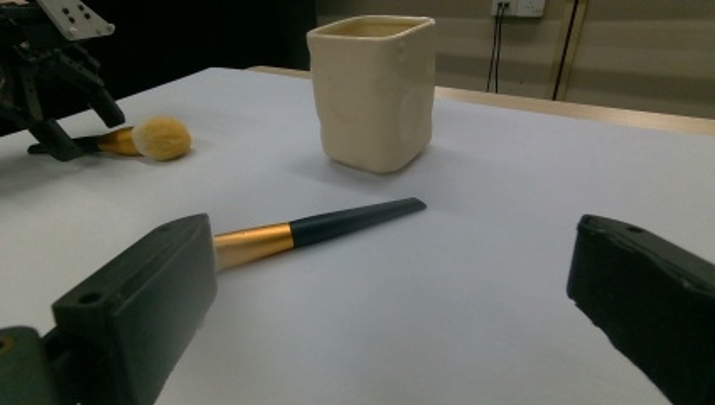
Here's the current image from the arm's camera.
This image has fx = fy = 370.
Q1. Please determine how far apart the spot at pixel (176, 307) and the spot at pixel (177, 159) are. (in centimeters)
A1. It's about 33.5 centimeters.

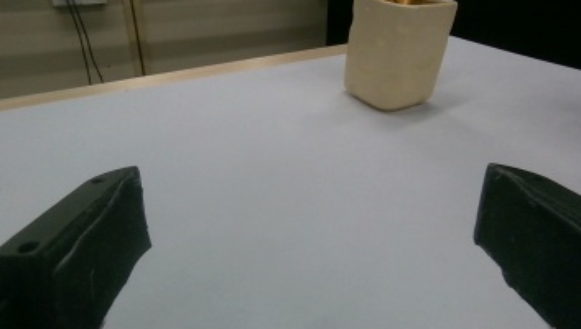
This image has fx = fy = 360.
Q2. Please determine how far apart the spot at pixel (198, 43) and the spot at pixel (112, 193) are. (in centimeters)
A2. It's about 160.0 centimeters.

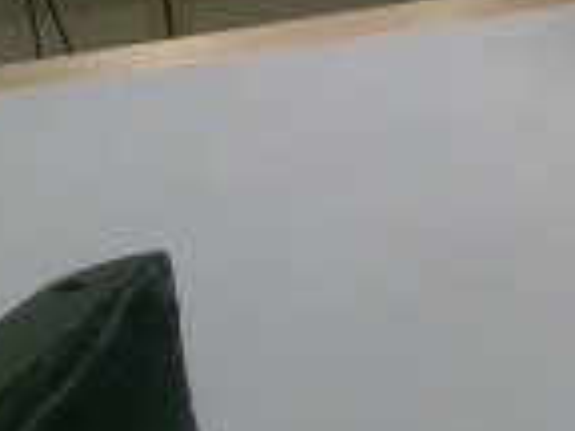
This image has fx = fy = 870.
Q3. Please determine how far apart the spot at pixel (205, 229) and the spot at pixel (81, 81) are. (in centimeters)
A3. It's about 14.8 centimeters.

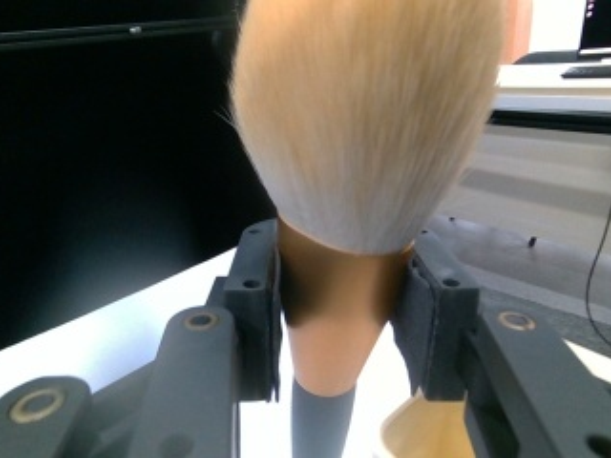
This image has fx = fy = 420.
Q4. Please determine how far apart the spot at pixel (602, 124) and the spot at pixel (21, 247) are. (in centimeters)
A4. It's about 115.7 centimeters.

